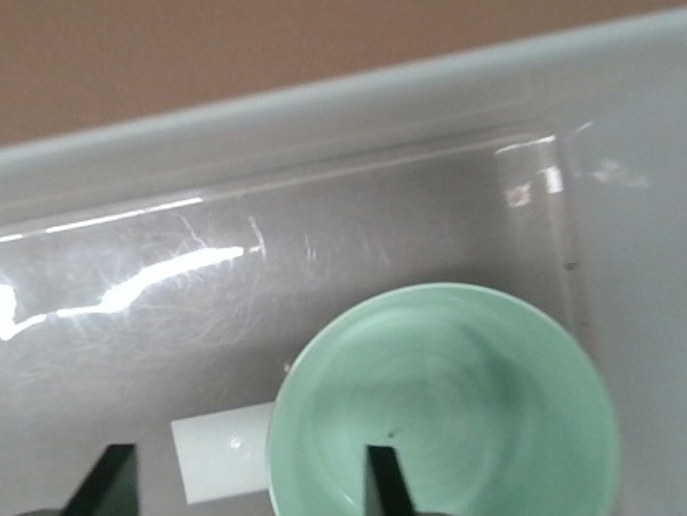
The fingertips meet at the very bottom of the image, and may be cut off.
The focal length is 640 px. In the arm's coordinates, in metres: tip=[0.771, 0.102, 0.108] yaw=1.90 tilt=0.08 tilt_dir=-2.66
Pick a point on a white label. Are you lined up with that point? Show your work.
White label: at (223, 453)
Where the gripper would land: (263, 433)
Error right in the image ≈ -0.019 m
Error up in the image ≈ -0.018 m
Image right, in the arm's axes = (cos(yaw), sin(yaw)) = (cos(1.90), sin(1.90)) = (-0.323, 0.946)
Image up, in the arm's axes = (-sin(yaw), cos(yaw)) = (-0.946, -0.323)
Move = error right × image right + error up × image up = -0.019 × (-0.323, 0.946) + (-0.018) × (-0.946, -0.323) = (0.023, -0.012) m
Target = tip + move = (0.771, 0.102) + (0.023, -0.012) = (0.794, 0.090) m
Length of the move = √(0.023² + (-0.012)²) = 0.026 m
Lined up (within 0.02 m)? 0.026 ≥ 0.02, so no
